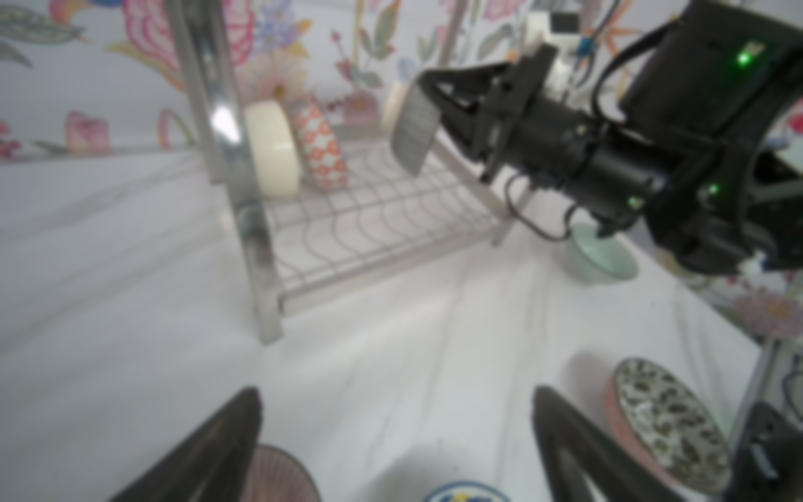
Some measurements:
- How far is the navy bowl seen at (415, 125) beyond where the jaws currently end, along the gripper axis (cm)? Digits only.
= 22.8
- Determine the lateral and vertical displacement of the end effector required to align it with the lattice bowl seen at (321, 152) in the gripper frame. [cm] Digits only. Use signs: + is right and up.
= [-9.2, +2.4]
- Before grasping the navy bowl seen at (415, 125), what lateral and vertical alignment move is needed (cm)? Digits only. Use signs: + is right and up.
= [+2.1, +6.1]
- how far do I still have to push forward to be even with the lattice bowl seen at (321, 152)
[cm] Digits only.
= 30.7
